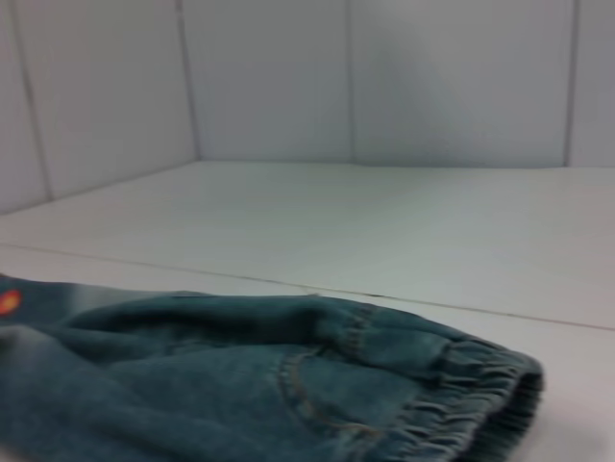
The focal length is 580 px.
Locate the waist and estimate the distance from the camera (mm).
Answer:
[480, 386], 307 mm

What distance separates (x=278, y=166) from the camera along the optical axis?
1160 millimetres

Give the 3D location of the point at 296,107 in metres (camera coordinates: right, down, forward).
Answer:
(-0.033, -0.236, 1.096)

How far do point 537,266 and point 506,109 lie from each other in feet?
1.501

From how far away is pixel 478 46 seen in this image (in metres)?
0.915

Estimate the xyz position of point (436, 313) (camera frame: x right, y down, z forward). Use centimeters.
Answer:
(9.7, 6.3, 45.9)

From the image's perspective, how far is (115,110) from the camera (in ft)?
3.439

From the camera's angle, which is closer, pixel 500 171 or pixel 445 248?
pixel 445 248

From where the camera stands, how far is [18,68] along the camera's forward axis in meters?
0.889

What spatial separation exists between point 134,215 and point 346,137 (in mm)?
416

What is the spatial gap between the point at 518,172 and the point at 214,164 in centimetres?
60.9

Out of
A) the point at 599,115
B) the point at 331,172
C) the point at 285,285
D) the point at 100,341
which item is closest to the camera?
the point at 100,341

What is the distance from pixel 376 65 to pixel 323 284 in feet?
1.884

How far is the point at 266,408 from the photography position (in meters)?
0.323

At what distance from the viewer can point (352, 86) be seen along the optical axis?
1.030 metres

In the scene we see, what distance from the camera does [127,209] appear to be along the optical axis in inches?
35.13

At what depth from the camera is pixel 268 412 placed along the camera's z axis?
0.321m

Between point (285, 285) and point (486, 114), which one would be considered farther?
point (486, 114)
